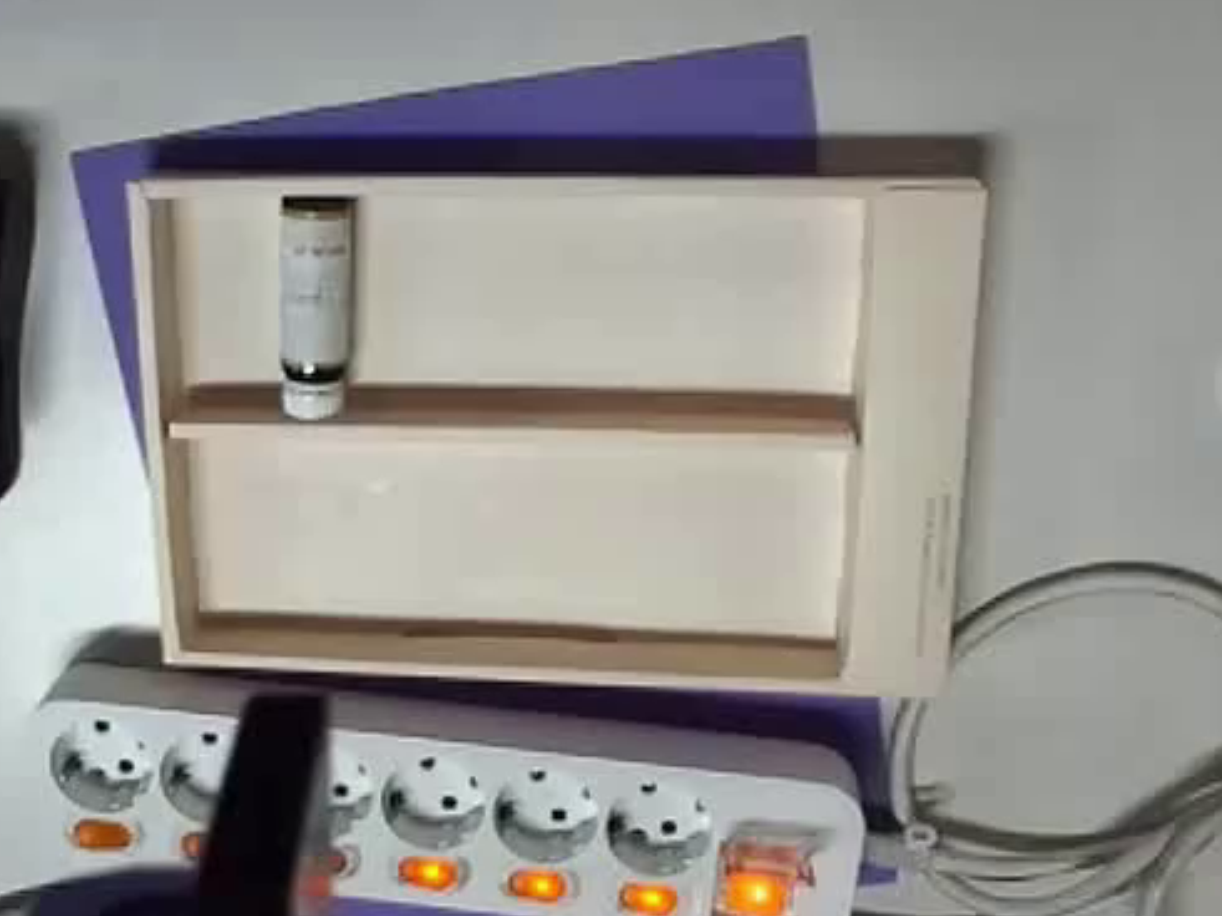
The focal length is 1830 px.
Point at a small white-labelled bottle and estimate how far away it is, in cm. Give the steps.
Position in the image: (317, 217)
Edges: (316, 197), (316, 419)
Span in pixels = 419 - 197 = 222 px
Physical span ≈ 7.8 cm
Depth = focal length · physical span / span in pixels = 1830 · 7.8 / 222 = 64.3 cm
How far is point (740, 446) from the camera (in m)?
0.641
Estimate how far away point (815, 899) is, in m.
0.681
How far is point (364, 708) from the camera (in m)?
0.693
